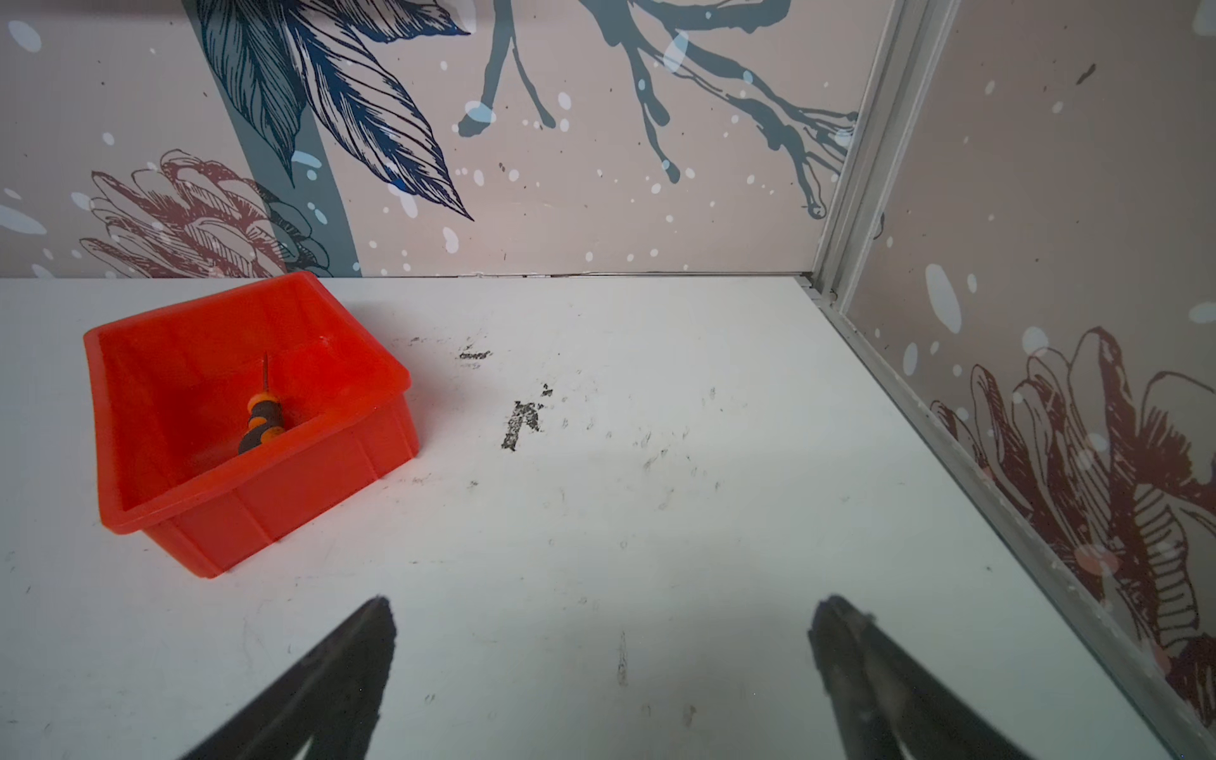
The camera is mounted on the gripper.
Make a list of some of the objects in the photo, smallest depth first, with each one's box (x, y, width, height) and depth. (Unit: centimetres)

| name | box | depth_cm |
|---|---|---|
| orange and black screwdriver | [238, 353, 46, 100] | 26.4 |
| red plastic bin | [84, 272, 335, 306] | 31.0 |

